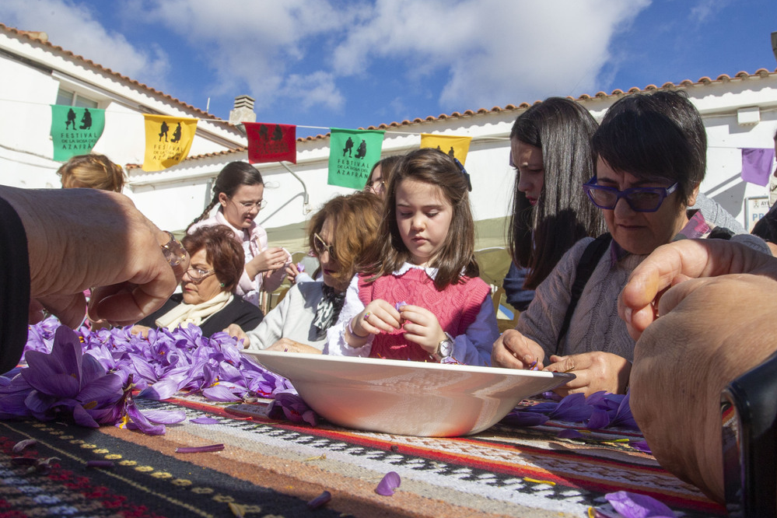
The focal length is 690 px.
What's the depth of the white scarf in this frame? (in cm) Just the number. Answer: 183.1
Need the eyeglasses at 628,194's length. (in cm) Just the number. Answer: 13.1
Estimate the physical length of the white plastic bowl from the picture. (in cm) Just the number. Answer: 33.7
